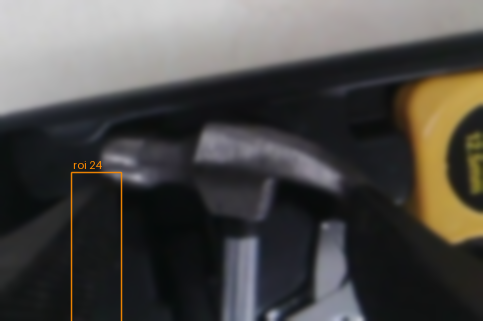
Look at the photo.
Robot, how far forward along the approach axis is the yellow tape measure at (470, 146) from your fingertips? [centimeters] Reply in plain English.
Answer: Approx. 3.8 cm.
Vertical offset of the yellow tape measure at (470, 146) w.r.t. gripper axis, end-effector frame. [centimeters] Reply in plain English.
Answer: Move 0.5 cm up.
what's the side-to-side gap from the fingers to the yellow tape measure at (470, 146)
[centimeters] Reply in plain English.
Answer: For the yellow tape measure at (470, 146): 8.3 cm to the right.
